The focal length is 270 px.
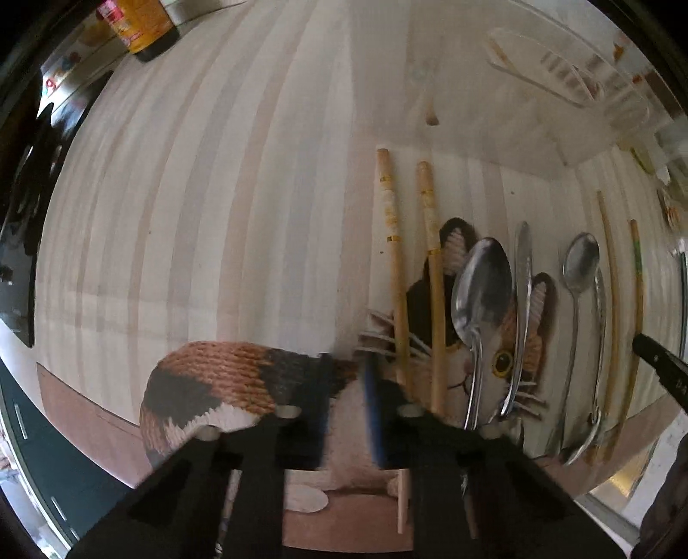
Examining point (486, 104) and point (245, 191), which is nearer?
point (486, 104)

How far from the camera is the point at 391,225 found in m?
0.13

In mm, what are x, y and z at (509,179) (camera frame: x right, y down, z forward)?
(105, -71, 133)

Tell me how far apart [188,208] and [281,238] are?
0.221 feet

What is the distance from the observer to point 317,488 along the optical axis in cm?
12.1

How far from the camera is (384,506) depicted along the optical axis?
0.12m

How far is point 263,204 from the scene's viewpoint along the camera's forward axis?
133 mm

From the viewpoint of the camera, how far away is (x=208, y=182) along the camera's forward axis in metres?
0.14

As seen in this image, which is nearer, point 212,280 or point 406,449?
point 406,449

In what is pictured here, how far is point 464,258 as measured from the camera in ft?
0.42

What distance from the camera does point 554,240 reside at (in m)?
0.13

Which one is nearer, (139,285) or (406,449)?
(406,449)

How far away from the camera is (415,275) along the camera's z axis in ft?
0.42

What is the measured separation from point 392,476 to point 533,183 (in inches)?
8.05

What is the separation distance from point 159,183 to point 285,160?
93 mm

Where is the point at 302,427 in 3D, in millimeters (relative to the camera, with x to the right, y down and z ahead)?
(-14, 44, 76)

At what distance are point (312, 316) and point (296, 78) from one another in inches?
6.58

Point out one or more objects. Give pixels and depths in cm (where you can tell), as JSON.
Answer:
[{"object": "clear plastic tray", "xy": [537, 128]}, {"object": "cat-shaped mat", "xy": [224, 382], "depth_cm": 12.6}, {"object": "large spoon", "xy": [481, 293], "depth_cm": 11.6}, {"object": "sauce bottle", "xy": [137, 26]}]
